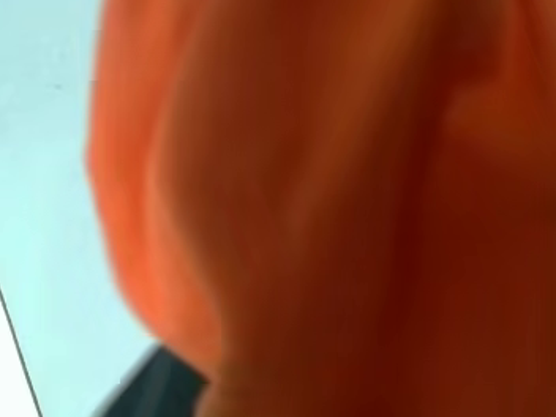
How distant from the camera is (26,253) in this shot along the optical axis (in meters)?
0.328

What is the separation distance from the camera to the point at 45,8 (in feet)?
1.172

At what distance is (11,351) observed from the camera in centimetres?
32.0

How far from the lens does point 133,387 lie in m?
0.074

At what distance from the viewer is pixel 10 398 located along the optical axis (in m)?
0.314

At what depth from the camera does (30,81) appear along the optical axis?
1.152 ft

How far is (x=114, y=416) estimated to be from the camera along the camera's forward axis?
7.0 cm
